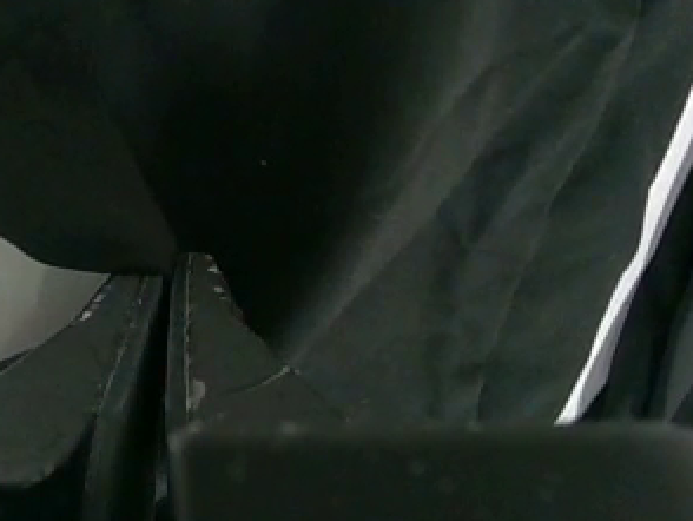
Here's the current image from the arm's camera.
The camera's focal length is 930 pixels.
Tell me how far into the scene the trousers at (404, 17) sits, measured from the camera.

Around 17 centimetres.

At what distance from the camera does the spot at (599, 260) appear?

Around 26 centimetres.

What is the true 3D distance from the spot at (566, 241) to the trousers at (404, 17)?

Around 10 centimetres.

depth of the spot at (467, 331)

Around 25 centimetres.

